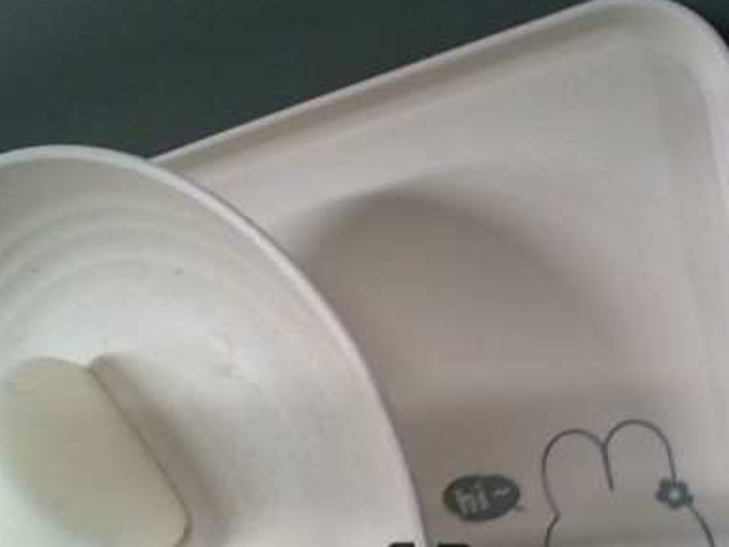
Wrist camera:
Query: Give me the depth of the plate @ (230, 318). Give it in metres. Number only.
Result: 0.185
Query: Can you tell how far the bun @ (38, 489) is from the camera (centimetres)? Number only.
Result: 16.5
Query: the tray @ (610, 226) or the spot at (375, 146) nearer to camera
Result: tray @ (610, 226)
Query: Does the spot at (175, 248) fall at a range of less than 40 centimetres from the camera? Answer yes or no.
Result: Yes.
